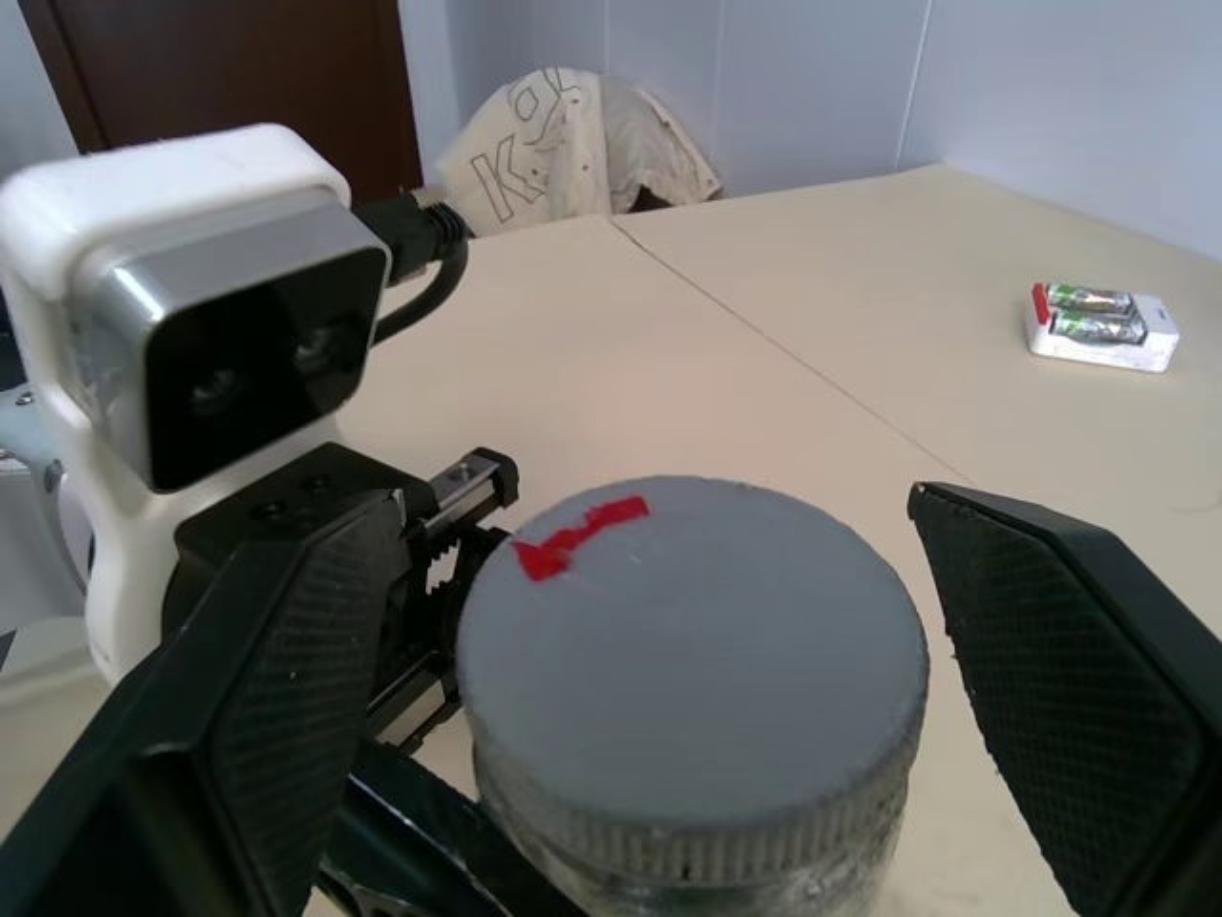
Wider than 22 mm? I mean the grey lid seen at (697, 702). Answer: yes
